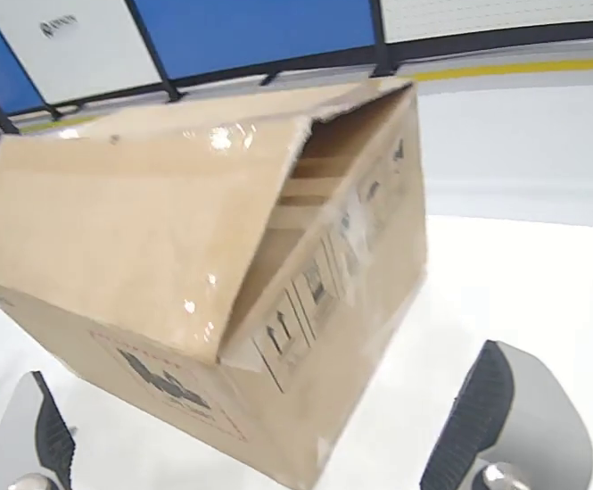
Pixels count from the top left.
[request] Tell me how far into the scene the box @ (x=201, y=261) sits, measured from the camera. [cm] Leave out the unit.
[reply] 20.5
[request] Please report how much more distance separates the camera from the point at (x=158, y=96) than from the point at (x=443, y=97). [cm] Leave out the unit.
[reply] 115.4
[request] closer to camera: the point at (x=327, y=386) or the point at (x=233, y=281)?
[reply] point at (x=233, y=281)
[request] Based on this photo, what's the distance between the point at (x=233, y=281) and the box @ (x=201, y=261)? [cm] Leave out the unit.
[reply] 2.4
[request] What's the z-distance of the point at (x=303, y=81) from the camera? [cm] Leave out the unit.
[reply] 259.8
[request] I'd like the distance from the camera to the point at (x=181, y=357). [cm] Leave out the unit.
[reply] 19.1
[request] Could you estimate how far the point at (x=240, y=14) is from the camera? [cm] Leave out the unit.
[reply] 262.4
